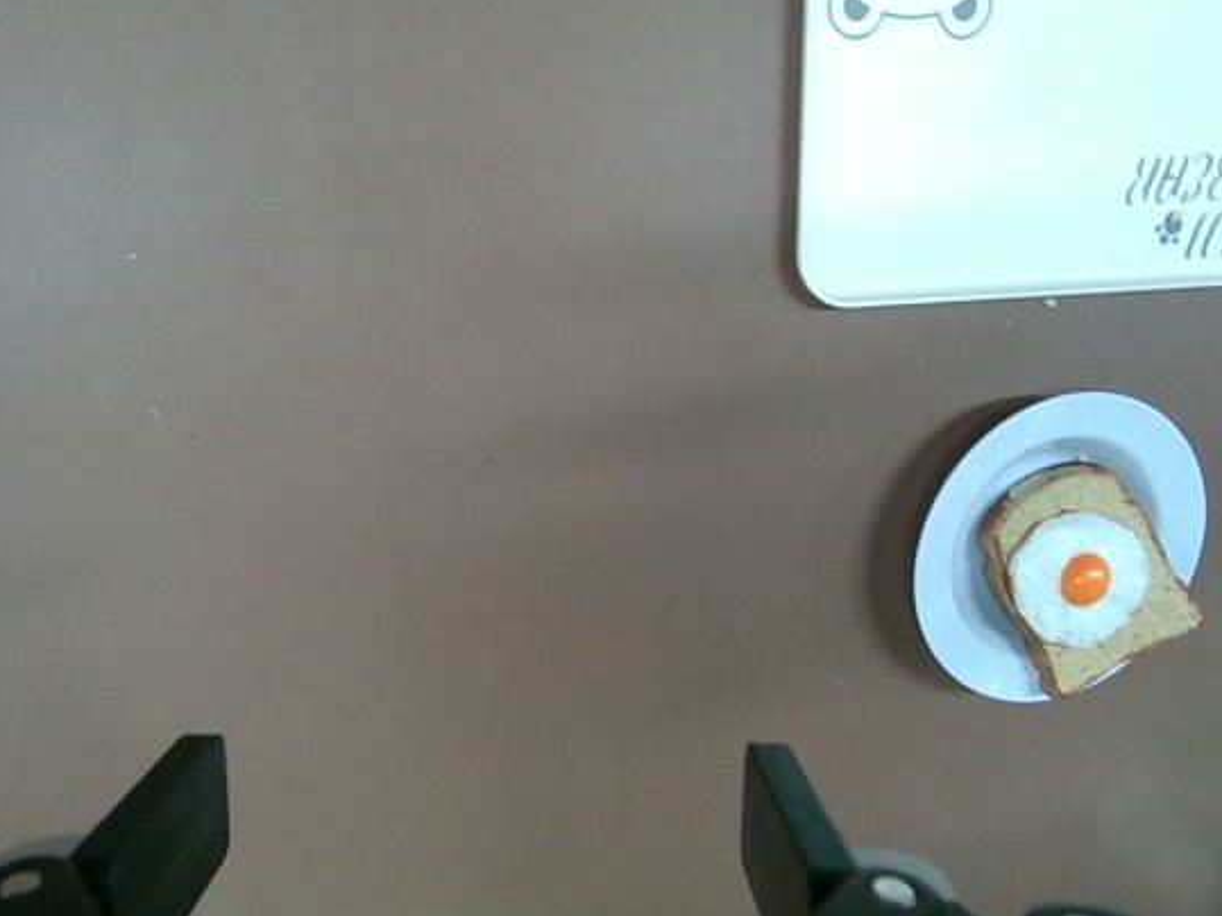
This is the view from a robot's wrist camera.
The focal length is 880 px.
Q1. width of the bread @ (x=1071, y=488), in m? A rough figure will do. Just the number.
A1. 0.11

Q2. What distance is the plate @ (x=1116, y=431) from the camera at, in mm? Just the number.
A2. 568

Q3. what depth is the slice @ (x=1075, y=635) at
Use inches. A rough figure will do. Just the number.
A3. 23

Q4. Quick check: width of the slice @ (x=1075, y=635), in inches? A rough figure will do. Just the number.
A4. 4

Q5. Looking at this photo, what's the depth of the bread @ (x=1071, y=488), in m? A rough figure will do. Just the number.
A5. 0.58

